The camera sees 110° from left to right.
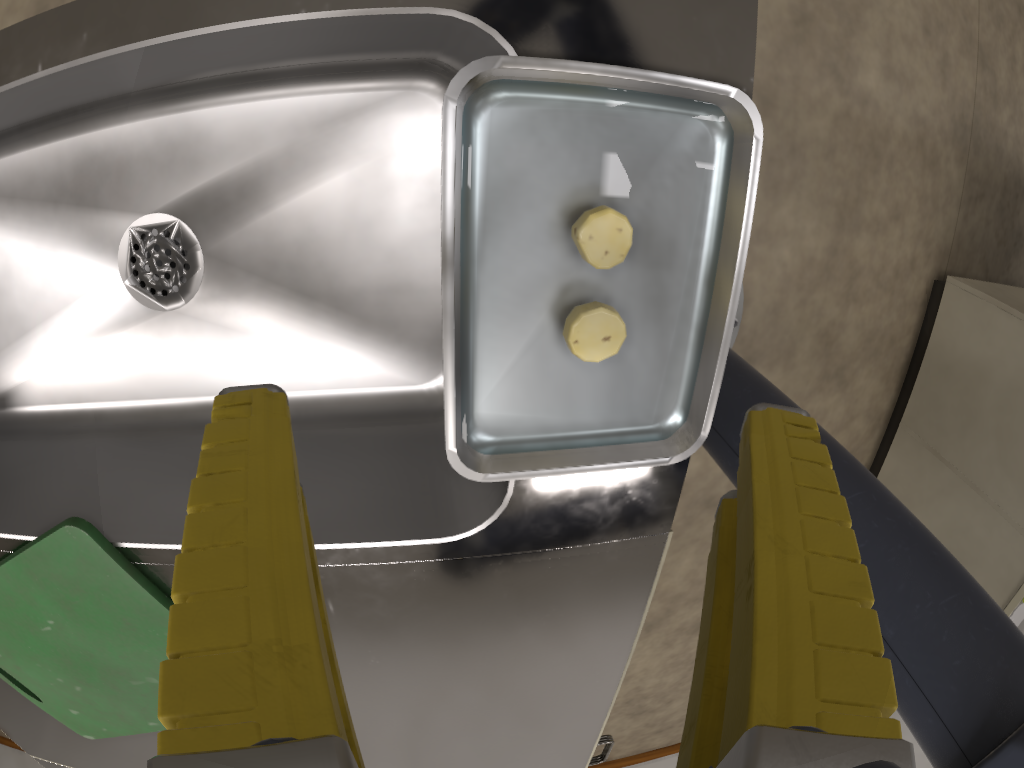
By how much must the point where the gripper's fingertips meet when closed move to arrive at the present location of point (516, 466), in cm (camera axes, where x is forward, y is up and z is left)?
(15.3, -2.5, -0.1)

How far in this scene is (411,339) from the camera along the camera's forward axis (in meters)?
0.452

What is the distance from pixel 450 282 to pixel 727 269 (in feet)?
0.482

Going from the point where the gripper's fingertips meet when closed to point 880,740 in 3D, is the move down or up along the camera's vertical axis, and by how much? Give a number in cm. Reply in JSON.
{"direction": "down", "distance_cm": 2.4}

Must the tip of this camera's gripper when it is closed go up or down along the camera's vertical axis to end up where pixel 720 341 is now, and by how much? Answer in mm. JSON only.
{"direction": "up", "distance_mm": 45}

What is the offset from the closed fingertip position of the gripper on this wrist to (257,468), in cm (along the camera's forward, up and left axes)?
(-4.8, 0.5, 5.2)

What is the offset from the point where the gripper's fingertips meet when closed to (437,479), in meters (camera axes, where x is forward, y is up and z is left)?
(0.247, -0.050, 0.058)

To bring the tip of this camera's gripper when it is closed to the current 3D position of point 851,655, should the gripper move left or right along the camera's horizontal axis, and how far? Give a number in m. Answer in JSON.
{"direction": "right", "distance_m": 0.048}

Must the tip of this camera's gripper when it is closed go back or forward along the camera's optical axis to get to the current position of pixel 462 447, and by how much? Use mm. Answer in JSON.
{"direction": "forward", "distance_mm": 146}

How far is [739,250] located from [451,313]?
15.2 centimetres

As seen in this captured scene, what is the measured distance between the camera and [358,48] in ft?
0.882

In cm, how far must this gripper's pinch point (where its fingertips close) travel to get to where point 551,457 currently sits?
16.2

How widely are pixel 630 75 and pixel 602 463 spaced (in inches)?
8.21

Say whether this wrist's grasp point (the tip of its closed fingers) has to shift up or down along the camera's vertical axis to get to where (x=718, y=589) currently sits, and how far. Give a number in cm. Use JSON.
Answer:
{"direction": "down", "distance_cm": 2.7}

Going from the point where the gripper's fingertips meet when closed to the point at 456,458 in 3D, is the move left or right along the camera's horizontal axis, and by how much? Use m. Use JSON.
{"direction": "left", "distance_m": 0.032}

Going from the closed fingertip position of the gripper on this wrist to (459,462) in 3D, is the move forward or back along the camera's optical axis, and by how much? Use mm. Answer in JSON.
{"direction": "forward", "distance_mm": 140}

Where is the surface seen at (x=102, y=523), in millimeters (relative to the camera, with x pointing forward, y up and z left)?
(310, -106, 310)

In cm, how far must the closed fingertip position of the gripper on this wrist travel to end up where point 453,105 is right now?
15.1

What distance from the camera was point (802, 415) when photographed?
0.428ft

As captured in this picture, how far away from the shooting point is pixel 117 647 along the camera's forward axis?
33.4 centimetres
